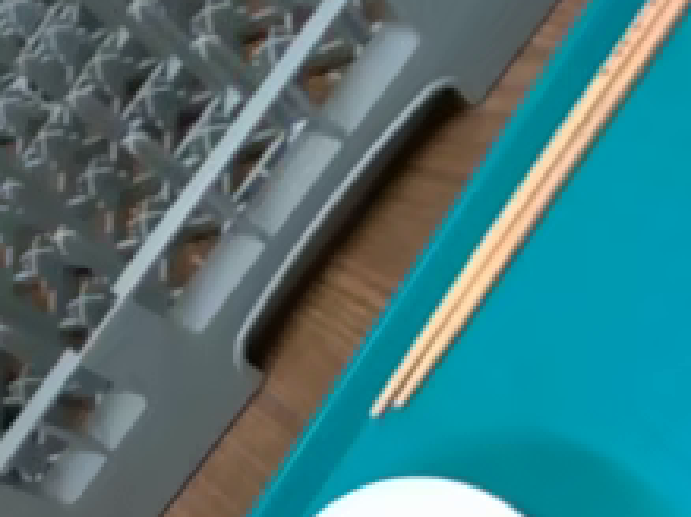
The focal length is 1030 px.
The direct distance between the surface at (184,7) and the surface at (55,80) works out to 3.6 inches.
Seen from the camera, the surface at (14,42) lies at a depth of 25.2 inches.
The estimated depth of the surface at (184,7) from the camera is 22.8 inches.
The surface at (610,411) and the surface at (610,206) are 3.3 inches apart.
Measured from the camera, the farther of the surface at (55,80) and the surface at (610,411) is the surface at (55,80).
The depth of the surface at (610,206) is 17.3 inches.
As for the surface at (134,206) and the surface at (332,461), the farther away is the surface at (134,206).
